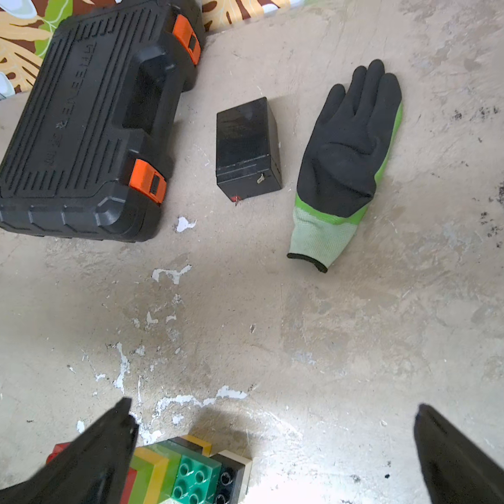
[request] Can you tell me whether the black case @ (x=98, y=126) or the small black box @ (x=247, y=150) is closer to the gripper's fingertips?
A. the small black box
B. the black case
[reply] A.
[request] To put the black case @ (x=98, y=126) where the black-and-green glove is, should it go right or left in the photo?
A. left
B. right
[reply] B.
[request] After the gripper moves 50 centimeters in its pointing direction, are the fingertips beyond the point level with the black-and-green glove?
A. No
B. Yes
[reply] B.
